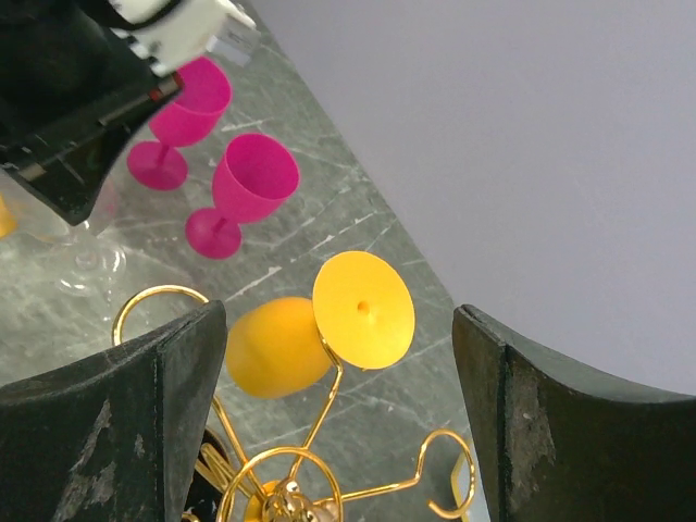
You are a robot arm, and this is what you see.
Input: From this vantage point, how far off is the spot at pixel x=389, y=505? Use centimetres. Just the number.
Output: 56.2
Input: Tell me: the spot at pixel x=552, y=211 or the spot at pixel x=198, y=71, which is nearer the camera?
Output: spot at pixel x=198, y=71
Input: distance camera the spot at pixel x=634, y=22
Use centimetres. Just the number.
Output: 46.5
